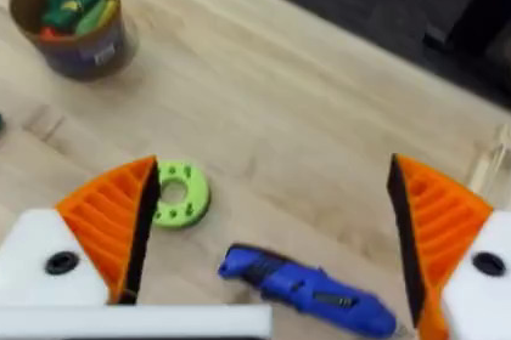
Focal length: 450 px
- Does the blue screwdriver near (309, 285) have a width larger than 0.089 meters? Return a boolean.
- False
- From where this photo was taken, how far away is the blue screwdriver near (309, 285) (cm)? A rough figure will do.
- The camera is 49 centimeters from the blue screwdriver near (309, 285).
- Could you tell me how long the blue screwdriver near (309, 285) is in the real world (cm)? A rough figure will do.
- 20 centimeters or so.
